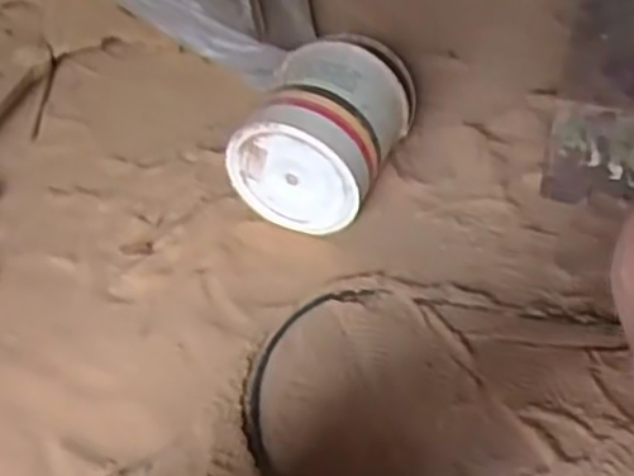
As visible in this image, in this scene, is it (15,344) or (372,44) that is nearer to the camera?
(15,344)

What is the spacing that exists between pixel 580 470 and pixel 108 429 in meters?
0.477

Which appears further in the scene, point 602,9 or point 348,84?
point 602,9

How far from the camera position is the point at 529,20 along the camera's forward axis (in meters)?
1.365

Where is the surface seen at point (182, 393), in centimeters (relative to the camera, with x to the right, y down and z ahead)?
(-14.2, 16.5, 87.7)

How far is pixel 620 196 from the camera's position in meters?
1.076

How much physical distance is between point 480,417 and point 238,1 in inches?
27.24

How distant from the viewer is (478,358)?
35.83 inches

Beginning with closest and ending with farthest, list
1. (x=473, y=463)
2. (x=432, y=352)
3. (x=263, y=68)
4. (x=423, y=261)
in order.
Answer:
1. (x=473, y=463)
2. (x=432, y=352)
3. (x=423, y=261)
4. (x=263, y=68)

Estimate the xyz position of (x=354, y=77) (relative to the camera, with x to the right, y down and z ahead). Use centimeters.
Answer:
(4.6, -19.3, 98.7)

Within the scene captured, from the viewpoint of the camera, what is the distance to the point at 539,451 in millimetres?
819

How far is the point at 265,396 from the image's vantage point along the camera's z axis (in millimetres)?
876

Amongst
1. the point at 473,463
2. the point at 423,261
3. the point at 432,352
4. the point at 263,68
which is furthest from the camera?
the point at 263,68

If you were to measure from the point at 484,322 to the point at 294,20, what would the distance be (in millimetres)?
597

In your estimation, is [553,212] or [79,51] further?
[79,51]

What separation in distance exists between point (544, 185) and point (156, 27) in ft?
1.956

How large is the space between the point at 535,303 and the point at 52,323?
0.563m

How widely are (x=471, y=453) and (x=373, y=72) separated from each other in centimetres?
47.3

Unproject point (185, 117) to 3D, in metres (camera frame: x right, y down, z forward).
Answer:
(-0.190, -0.175, 1.195)

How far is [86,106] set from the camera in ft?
3.950

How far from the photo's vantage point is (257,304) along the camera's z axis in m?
0.965

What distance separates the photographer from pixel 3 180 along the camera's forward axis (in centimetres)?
109.9

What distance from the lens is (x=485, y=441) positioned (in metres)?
0.825
